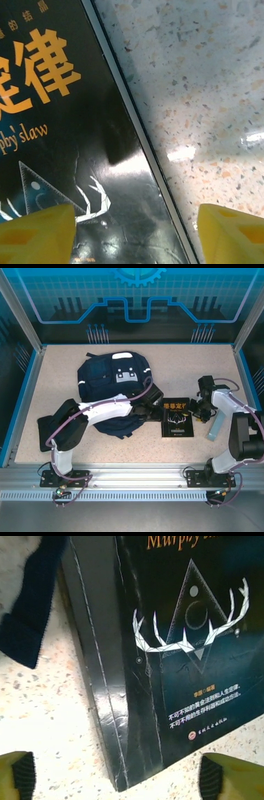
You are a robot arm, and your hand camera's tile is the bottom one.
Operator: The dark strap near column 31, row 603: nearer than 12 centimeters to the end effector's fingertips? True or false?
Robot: true
